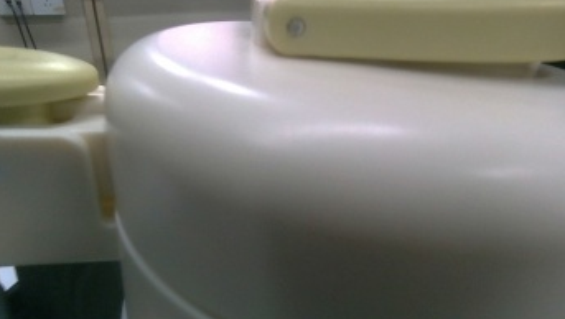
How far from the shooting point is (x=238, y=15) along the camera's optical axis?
1462 mm

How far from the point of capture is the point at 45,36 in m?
1.15

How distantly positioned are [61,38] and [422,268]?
4.633ft

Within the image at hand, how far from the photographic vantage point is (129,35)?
129.6 centimetres

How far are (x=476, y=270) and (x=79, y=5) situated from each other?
141.4 centimetres

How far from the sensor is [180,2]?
1.34 meters

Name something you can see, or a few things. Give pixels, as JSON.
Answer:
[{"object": "round knob", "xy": [10, 76]}, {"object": "yellowish lever", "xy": [442, 18]}]

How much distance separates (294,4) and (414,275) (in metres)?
0.04

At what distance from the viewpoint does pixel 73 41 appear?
1202 millimetres

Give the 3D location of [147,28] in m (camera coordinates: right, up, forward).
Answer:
(-0.495, 0.479, 1.320)

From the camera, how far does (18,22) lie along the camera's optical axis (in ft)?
3.56

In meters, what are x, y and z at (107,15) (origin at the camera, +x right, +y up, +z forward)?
(-0.598, 0.493, 1.233)

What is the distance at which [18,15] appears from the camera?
1.07m

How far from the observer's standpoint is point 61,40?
1178mm
